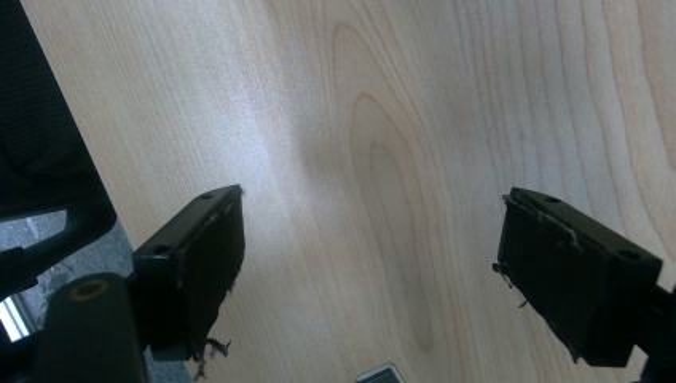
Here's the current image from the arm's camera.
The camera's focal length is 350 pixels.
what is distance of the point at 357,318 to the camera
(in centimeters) 17.0 centimeters
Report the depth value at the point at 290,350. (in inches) 6.9 inches
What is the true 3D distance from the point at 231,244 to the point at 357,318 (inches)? 3.9 inches
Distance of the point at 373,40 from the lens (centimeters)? 14.3 centimeters
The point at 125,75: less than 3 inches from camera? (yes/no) no
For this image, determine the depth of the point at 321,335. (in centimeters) 17.3 centimeters
